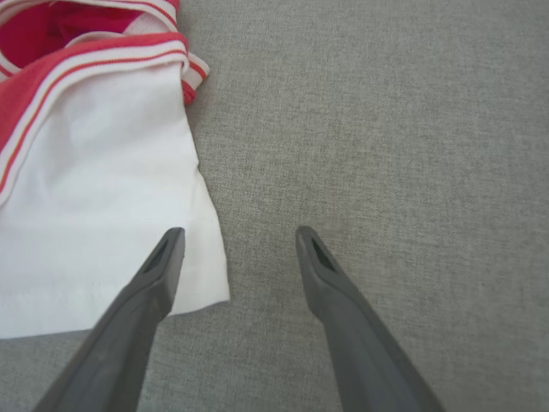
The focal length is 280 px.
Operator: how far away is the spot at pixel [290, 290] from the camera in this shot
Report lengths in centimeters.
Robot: About 10.9 centimeters.
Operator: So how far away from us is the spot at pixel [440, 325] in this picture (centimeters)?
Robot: About 10.4 centimeters.
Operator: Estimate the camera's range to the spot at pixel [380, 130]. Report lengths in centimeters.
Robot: About 13.2 centimeters.
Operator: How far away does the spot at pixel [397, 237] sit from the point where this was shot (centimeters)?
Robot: About 11.4 centimeters.
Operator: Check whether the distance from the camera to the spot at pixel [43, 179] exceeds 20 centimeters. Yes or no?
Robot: No.
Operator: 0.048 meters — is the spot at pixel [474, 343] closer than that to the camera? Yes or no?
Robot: No.
